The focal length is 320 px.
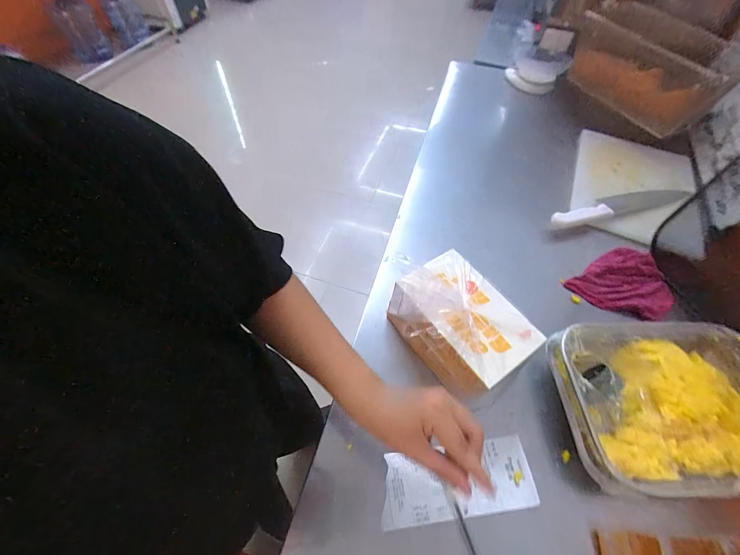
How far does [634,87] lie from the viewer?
76.6 cm

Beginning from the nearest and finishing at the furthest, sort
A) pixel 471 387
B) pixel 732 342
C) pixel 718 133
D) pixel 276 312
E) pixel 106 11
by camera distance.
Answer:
pixel 276 312, pixel 471 387, pixel 732 342, pixel 718 133, pixel 106 11

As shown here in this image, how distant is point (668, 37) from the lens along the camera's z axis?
0.879m

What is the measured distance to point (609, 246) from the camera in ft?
2.033

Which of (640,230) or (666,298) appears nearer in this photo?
(666,298)

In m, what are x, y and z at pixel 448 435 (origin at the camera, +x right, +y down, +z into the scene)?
(0.072, 0.145, 0.297)

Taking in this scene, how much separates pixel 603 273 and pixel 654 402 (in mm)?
232

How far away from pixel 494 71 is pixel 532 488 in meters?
1.105

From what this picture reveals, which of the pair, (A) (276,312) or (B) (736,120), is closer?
(A) (276,312)

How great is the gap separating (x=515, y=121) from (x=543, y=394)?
0.821 metres

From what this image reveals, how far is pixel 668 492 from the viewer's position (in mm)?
367

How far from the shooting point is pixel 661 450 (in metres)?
0.403

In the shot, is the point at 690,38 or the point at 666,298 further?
the point at 690,38

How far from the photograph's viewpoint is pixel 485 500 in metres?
0.397

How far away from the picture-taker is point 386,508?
0.391 metres

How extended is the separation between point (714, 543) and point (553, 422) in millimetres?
192

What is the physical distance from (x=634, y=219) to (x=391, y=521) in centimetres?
70.8

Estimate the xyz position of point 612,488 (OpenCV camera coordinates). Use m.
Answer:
(0.284, 0.247, 0.381)

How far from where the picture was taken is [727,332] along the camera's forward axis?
456 millimetres

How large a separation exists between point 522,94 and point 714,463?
0.995m

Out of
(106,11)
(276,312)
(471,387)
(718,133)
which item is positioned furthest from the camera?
(106,11)

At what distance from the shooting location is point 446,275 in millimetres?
452

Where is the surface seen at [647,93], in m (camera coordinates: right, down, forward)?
(0.618, -0.409, 0.724)
